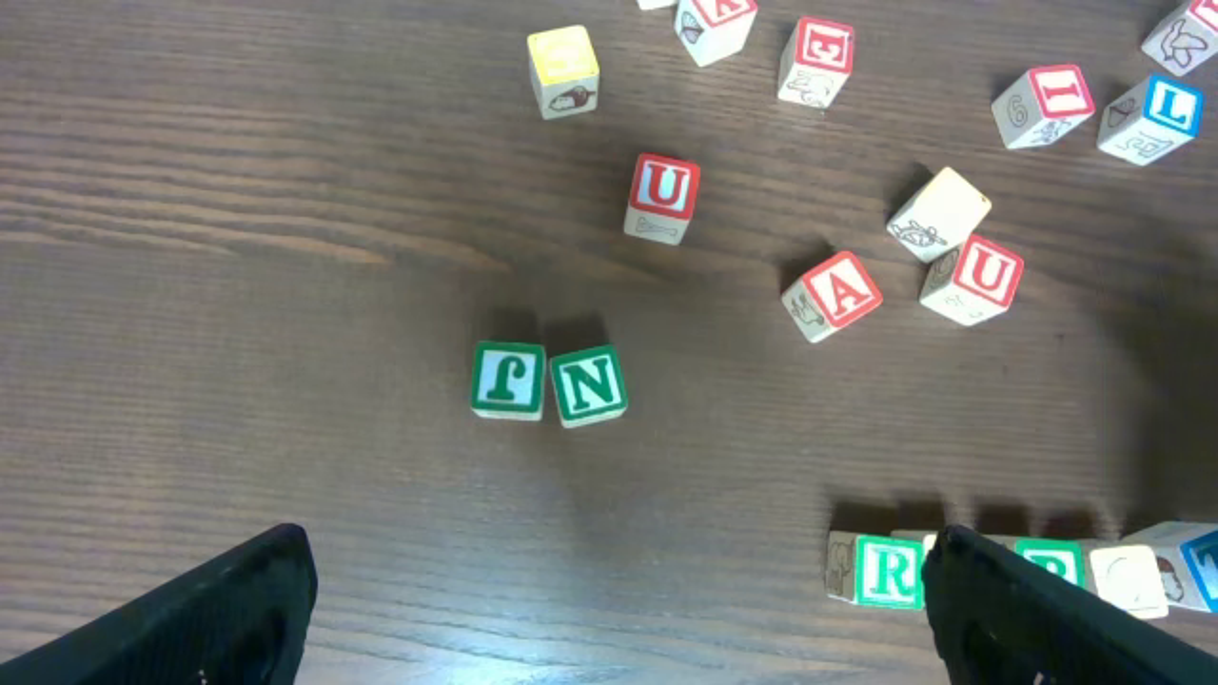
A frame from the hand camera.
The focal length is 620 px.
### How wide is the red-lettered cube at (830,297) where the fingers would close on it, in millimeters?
38 mm

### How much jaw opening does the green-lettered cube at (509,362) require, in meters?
0.030 m

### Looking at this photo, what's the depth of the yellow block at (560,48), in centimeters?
30.3 cm

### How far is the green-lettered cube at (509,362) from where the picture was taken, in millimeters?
268 mm

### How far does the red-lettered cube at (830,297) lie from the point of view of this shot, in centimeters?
28.5 cm

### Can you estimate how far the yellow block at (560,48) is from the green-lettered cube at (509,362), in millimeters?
159 mm

